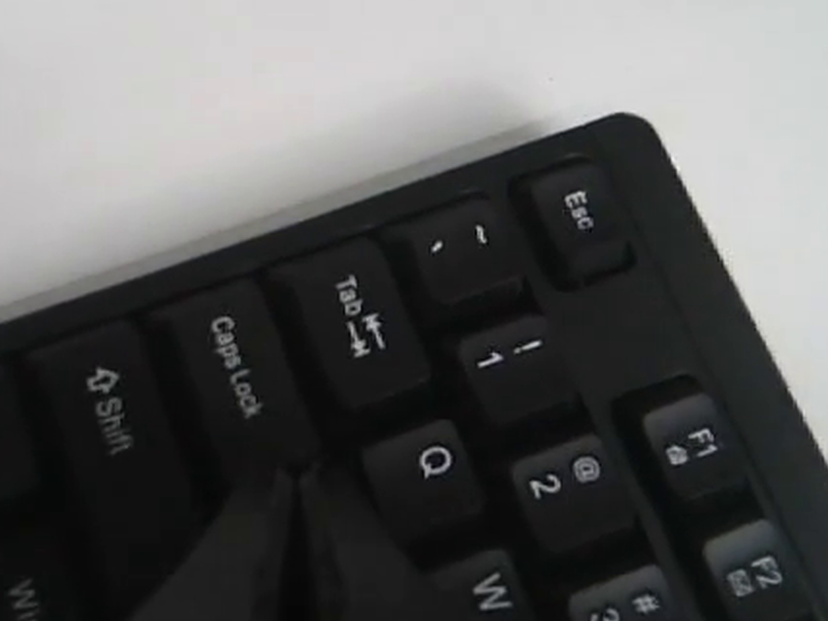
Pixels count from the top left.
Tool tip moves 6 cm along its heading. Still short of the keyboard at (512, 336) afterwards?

No

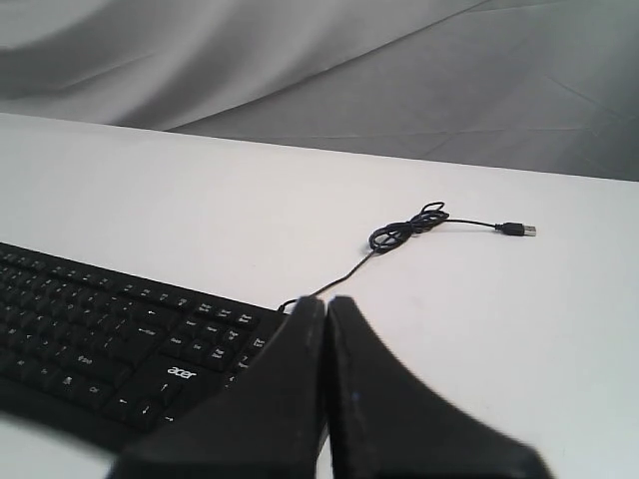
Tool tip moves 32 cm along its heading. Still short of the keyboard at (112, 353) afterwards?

No

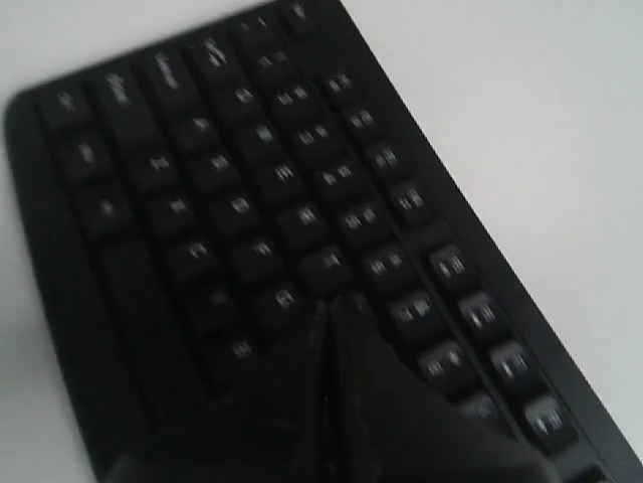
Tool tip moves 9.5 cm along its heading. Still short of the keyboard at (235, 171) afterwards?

No

